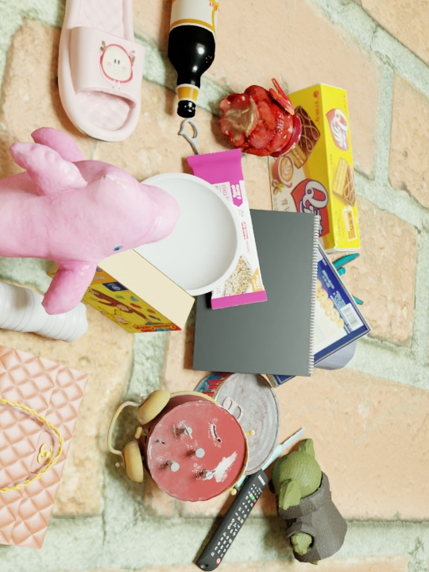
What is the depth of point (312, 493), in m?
0.951
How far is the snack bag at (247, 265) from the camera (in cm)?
90.4
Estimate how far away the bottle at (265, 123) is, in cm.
97.2
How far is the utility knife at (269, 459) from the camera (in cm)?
99.7
